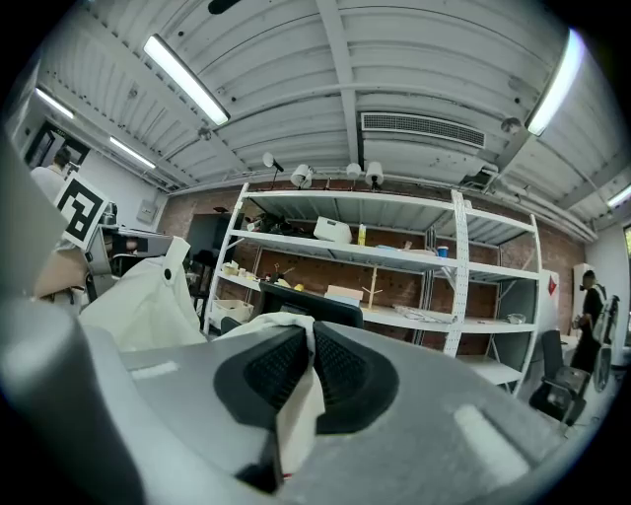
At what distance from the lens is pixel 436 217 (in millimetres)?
1039

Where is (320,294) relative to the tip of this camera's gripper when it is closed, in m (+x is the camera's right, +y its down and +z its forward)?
(0.106, 0.445, 1.480)

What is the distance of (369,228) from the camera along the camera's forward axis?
157.5cm

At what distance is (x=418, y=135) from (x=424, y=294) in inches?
60.74

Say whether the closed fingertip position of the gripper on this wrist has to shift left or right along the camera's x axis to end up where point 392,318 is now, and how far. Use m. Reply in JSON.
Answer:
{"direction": "right", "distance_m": 0.493}

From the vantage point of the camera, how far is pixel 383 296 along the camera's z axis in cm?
140.5

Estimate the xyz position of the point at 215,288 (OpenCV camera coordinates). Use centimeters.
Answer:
(-91.3, 37.4, 124.1)

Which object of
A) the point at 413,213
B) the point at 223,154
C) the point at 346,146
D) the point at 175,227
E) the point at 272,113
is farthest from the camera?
the point at 175,227

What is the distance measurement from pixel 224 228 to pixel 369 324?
1971mm

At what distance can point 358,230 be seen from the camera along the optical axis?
162.1cm

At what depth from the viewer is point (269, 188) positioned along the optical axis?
7.240ft

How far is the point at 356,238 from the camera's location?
1.60 metres

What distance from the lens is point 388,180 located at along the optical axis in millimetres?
1619

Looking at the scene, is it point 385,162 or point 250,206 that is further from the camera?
point 250,206

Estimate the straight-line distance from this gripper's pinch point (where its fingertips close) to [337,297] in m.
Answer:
0.92

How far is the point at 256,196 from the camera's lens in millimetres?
1373

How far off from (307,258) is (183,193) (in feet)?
13.41

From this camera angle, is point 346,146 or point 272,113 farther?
point 346,146

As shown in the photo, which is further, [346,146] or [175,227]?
[175,227]

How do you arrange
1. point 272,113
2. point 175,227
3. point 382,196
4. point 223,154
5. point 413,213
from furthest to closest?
point 175,227
point 223,154
point 272,113
point 413,213
point 382,196

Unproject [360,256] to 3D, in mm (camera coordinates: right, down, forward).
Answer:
(384, 62, 1141)

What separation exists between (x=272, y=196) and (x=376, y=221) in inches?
41.48

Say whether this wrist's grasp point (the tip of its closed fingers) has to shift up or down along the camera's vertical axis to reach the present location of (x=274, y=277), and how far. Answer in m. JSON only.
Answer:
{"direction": "down", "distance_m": 0.201}

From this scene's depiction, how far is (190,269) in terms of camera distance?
2.15 metres

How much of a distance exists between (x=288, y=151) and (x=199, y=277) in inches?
88.64

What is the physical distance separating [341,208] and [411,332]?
4.686 feet

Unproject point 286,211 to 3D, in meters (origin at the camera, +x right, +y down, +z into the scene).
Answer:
(-0.297, -0.438, 1.690)
